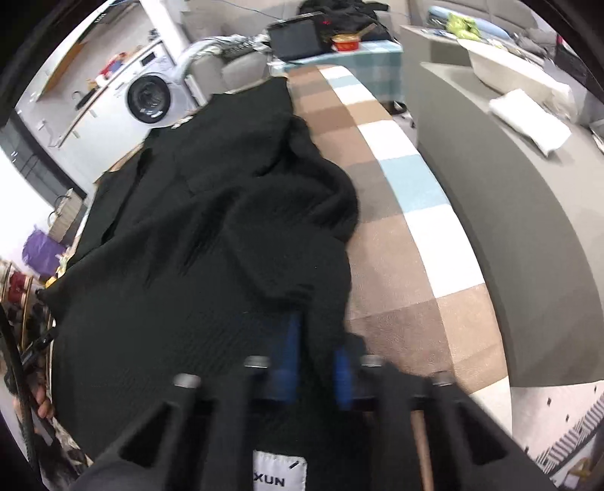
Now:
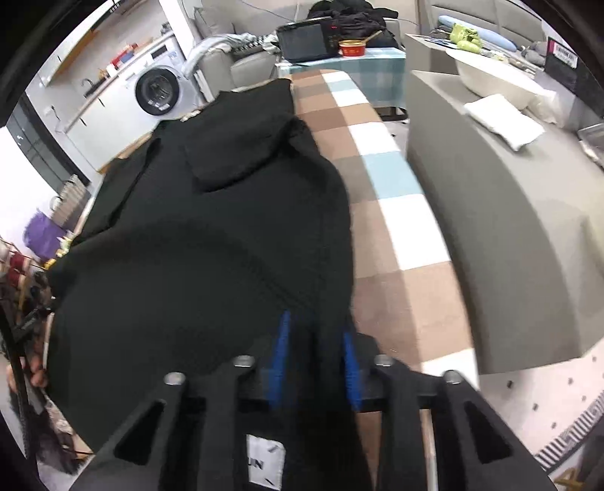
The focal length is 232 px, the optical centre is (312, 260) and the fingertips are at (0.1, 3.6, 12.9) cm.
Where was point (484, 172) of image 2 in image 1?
[512, 177]
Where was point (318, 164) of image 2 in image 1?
[326, 171]
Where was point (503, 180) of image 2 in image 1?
[535, 187]
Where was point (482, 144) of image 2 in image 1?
[510, 146]
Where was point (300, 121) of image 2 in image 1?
[301, 121]
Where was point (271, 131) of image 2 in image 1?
[270, 134]
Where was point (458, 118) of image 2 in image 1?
[481, 116]
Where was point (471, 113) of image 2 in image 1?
[496, 111]
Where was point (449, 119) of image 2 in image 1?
[469, 117]
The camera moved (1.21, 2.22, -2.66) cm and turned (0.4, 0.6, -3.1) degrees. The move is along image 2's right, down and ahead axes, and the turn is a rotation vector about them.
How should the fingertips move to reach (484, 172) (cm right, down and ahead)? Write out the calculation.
Match in image 1: (512, 177)
Lens distortion: too large to triangulate
Depth by eye ~ 16.1 cm
Right of the camera ~ 16.0 cm
Down from the camera ~ -8.2 cm
Offset = (right, down, depth) - fingertips = (16.0, -8.2, 16.1) - (0.1, 3.6, 12.9) = (15.9, -11.8, 3.2) cm
If I closed now, would that point be between the fingertips? no
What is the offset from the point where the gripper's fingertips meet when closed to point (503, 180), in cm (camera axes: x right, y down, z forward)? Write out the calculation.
Match in image 1: (535, 187)
Lens distortion: too large to triangulate
Depth by eye ~ 13.4 cm
Right of the camera ~ 15.8 cm
Down from the camera ~ -6.6 cm
Offset = (right, down, depth) - fingertips = (15.8, -6.6, 13.4) - (0.1, 3.6, 12.9) = (15.7, -10.2, 0.5) cm
If I closed now, would that point be between the fingertips? no
